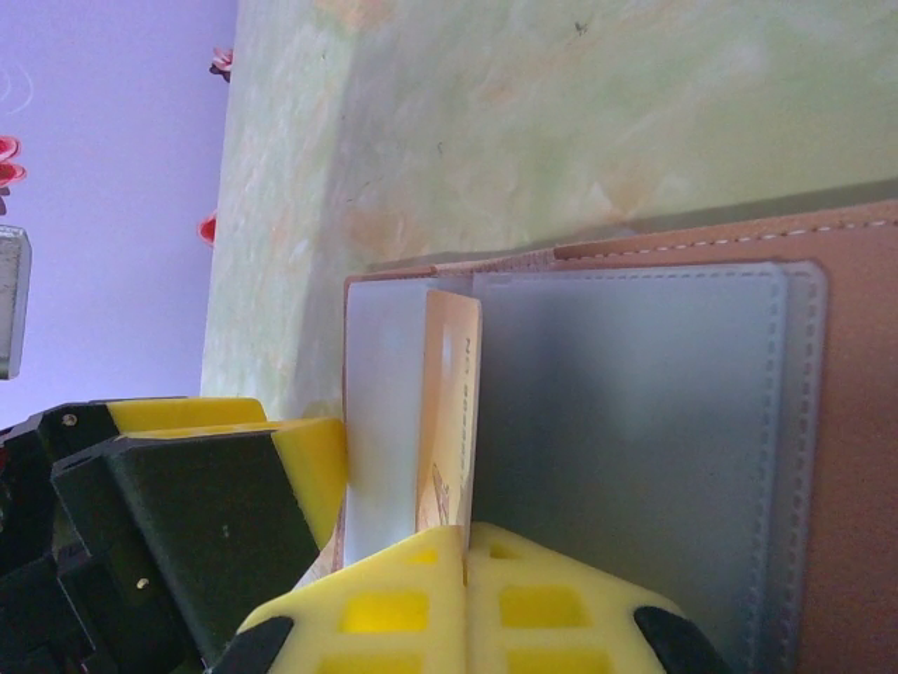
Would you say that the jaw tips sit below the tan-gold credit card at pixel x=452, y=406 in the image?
Yes

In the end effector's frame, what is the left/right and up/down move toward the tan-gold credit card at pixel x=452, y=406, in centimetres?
left 0.2, then up 2.1

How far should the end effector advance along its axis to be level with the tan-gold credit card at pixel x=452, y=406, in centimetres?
1.3

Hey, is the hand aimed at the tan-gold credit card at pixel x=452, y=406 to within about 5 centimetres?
Yes

